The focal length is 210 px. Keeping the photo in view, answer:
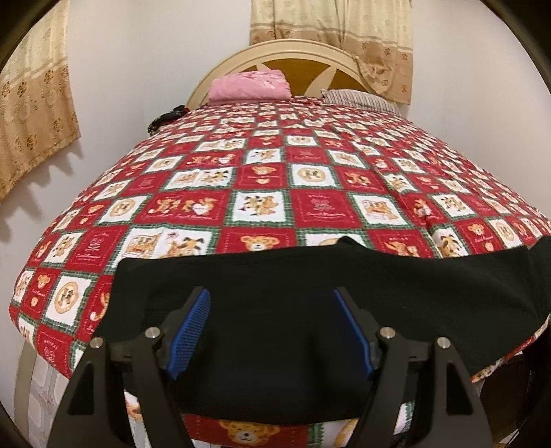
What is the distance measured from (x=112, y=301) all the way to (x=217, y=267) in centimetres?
11.7

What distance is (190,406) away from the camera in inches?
4.07

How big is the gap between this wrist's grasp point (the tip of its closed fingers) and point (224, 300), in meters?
0.060

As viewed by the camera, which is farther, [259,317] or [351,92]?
[351,92]

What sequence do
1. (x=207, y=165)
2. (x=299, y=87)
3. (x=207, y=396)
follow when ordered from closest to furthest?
(x=207, y=396)
(x=207, y=165)
(x=299, y=87)

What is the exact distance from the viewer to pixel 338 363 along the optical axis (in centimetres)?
12.7

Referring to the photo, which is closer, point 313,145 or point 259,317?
point 259,317

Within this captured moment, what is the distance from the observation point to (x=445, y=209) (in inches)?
10.85

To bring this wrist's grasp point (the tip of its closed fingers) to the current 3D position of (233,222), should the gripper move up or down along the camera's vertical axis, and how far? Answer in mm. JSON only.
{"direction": "up", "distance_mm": 52}

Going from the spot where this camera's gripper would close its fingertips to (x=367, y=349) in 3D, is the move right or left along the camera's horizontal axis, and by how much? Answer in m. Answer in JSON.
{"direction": "right", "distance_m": 0.037}

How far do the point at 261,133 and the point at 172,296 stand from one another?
551mm

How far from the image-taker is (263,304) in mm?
169

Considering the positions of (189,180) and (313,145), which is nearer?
(189,180)

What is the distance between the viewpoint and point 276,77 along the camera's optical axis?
1226 mm

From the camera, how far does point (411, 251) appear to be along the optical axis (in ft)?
0.748

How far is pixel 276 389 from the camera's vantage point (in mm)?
115

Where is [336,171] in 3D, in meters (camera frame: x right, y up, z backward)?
(0.132, 0.125, -0.384)

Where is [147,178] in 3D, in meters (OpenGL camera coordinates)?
(-0.270, 0.125, -0.400)

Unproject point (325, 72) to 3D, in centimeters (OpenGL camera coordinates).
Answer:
(46.7, 135.2, -132.8)

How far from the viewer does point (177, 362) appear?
63 mm

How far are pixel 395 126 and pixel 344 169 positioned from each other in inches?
32.46

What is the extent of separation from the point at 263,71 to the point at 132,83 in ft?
3.991

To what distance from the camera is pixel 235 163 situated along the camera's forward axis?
42.3 centimetres

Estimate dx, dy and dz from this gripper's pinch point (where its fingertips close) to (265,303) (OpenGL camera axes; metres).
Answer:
(-0.003, -0.022, -0.039)

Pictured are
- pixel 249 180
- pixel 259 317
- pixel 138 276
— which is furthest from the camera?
pixel 249 180

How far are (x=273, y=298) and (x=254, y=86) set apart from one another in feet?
4.723

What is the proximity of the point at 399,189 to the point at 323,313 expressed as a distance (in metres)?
0.318
